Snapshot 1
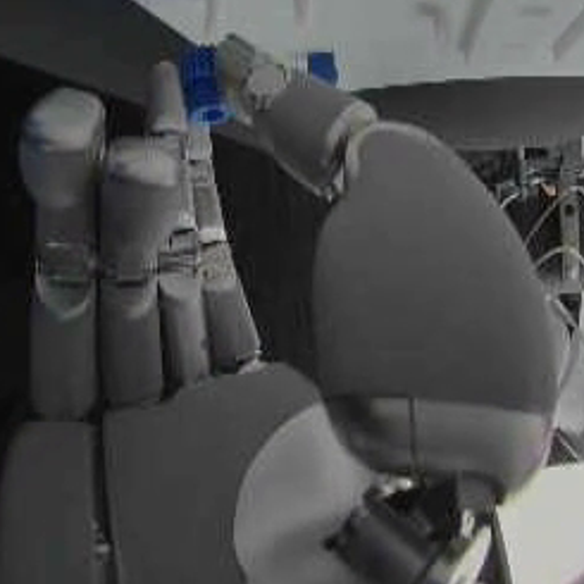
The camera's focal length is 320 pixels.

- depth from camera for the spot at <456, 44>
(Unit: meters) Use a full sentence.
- Measured from the camera, the spot at <456, 44> is 0.158 meters away.
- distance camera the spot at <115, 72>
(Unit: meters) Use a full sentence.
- The camera is separated from the spot at <115, 72> by 0.201 meters.
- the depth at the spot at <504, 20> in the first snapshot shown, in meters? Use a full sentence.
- The distance from the camera to the spot at <504, 20> in the first snapshot shown is 0.120 meters.
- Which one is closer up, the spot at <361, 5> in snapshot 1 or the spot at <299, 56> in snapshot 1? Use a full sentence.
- Comparing the spot at <361, 5> in snapshot 1 with the spot at <299, 56> in snapshot 1, the nearer to the camera is the spot at <361, 5> in snapshot 1.
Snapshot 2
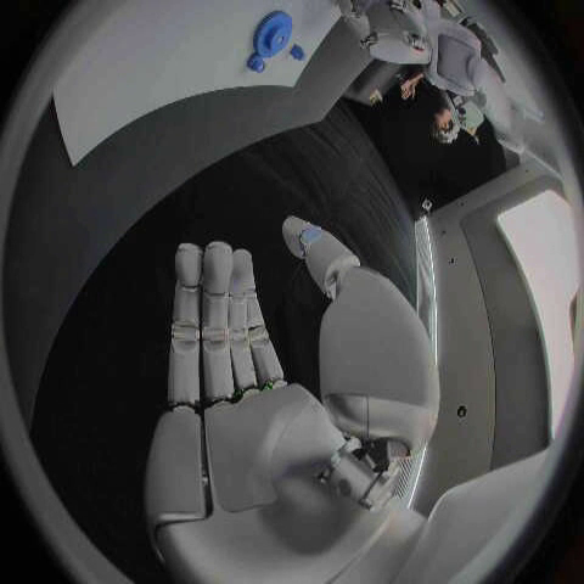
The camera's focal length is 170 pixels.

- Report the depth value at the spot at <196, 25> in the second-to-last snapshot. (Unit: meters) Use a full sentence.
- The camera sees the spot at <196, 25> in the second-to-last snapshot at a depth of 0.137 meters.
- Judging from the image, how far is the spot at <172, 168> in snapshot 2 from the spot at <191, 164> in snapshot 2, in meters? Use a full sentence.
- The spot at <191, 164> in snapshot 2 lies at a distance from the spot at <172, 168> in snapshot 2 of about 0.047 meters.
